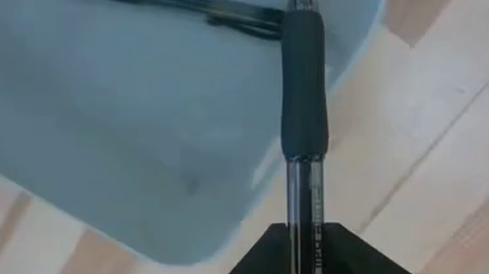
the pen at pixel (256, 20) is the destination; in depth from the camera, the black rubber grip at pixel (305, 135) goes farther
The vertical direction in the picture that takes the black rubber grip at pixel (305, 135) to the pen at pixel (256, 20) is up.
